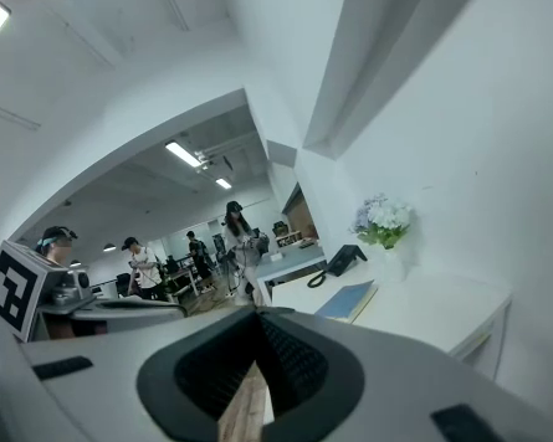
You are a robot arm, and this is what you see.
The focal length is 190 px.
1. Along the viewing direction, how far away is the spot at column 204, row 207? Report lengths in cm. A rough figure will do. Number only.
452
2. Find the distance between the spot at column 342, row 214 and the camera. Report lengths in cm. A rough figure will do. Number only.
105
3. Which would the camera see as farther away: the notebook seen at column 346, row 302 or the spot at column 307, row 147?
spot at column 307, row 147
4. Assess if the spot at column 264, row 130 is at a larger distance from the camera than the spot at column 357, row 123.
yes
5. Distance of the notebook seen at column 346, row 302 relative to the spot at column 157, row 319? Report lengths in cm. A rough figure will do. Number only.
58
